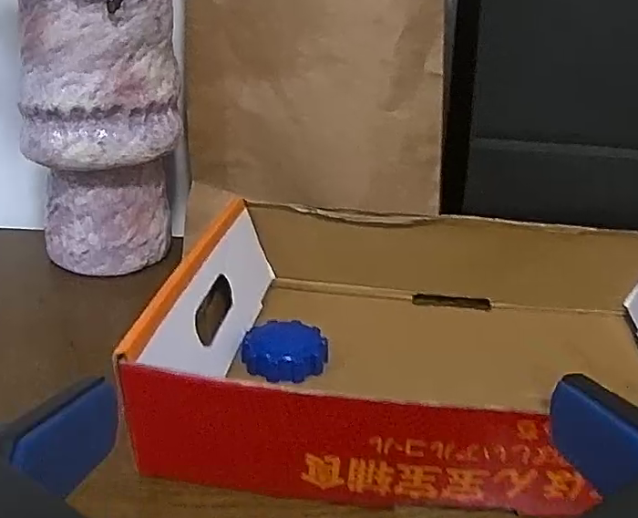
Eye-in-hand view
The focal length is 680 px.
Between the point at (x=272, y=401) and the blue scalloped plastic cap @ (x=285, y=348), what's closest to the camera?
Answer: point at (x=272, y=401)
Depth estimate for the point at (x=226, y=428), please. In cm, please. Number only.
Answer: 30.7
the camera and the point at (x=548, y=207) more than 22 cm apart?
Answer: yes
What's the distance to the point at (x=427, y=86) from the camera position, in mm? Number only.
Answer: 511
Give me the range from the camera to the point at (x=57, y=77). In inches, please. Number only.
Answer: 18.0
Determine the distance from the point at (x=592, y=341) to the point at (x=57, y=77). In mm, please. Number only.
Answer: 434
